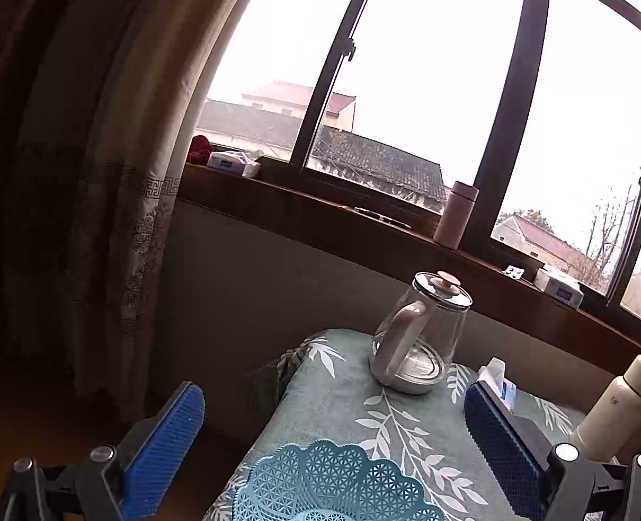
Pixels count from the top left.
<question>What distance is the surface at (200,485) from the camera at, in cm? Use a full sentence.</question>
<answer>Along the camera's viewing axis, the surface at (200,485) is 85.1 cm out.</answer>
<question>Does the surface at (499,177) or the surface at (173,235) sit farther from the camera? Use a full sentence.</question>
<answer>From the camera's viewpoint, the farther of the surface at (499,177) and the surface at (173,235) is the surface at (173,235).</answer>
<question>From the surface at (555,206), how far is the surface at (219,78), in cm? Use a full sentence.</question>
<answer>The distance of the surface at (555,206) from the surface at (219,78) is about 112.6 cm.</answer>
<question>the camera and the surface at (555,206) less than 35 cm apart? Answer yes or no.</question>
<answer>No</answer>
